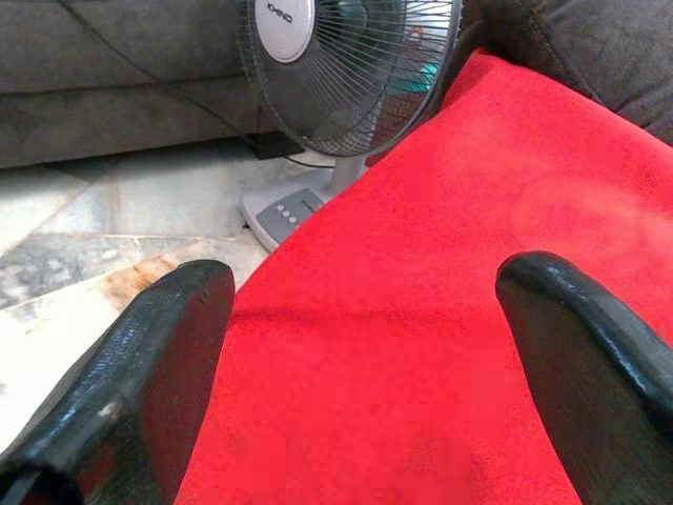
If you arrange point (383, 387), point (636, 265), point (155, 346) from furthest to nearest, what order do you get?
point (383, 387)
point (636, 265)
point (155, 346)

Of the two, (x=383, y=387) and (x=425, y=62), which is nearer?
(x=383, y=387)

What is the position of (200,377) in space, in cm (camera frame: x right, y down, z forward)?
(-2.5, 2.4, 8.0)

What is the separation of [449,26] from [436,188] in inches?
7.04

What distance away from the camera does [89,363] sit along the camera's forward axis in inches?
2.38

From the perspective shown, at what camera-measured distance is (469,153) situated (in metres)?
0.309

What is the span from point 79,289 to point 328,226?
0.471m

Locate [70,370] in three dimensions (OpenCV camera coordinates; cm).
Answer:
(-3.7, 1.7, 6.0)

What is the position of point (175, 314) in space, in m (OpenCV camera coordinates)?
(-0.026, 0.010, 0.070)

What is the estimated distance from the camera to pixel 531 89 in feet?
0.988

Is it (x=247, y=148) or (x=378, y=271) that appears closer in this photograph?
(x=378, y=271)

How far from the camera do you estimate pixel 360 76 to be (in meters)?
0.483

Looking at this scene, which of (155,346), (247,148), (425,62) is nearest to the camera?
(155,346)

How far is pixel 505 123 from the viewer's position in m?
0.303

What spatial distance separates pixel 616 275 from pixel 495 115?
14.0cm

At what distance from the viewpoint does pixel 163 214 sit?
0.764 meters

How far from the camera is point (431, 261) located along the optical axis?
0.947 ft

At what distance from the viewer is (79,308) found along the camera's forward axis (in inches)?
24.13

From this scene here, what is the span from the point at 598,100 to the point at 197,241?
62.4 cm

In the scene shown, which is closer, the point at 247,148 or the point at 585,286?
the point at 585,286

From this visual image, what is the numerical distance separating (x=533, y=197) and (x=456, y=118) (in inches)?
3.60

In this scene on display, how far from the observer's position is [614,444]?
0.211 ft

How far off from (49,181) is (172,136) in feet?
0.774
